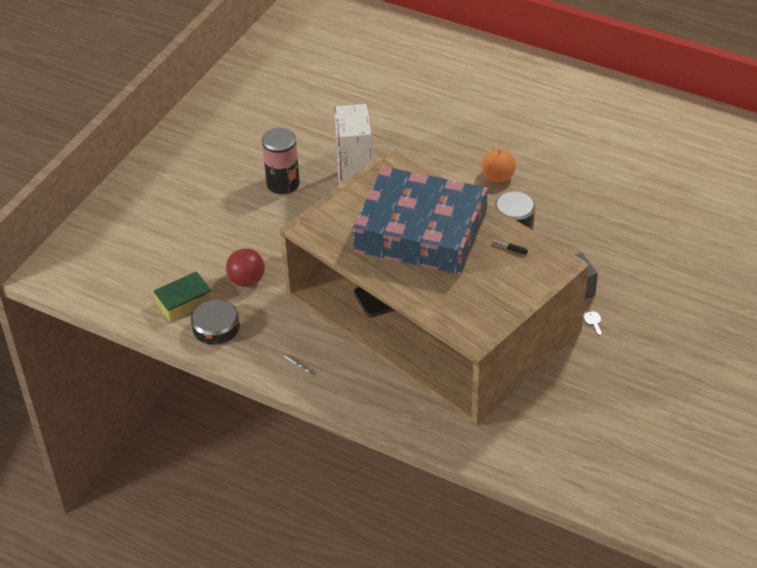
1. How much more depth does point <396, 121> have than the box seen at <420, 220>?
(A) 15 cm
(B) 100 cm
(C) 28 cm
(D) 53 cm
D
2. How much more depth does point <726, 146> have than point <401, 367>?
(A) 40 cm
(B) 66 cm
A
3. What's the distance from my viewpoint to the can seen at <280, 160>?
(A) 1272 cm
(B) 605 cm
(C) 288 cm
C
4. Distance of the sponge seen at <183, 295> from the lens?
(A) 272 cm
(B) 171 cm
(C) 107 cm
(D) 434 cm
A
5. Depth to point <326, 156>, please.
(A) 1444 cm
(B) 138 cm
(C) 661 cm
(D) 302 cm
D
6. In this picture, how far from the camera is point <53, 310>?
(A) 140 cm
(B) 276 cm
B
7. How far away does point <7, 255> sit from the point where this was shot?
(A) 515 cm
(B) 278 cm
B
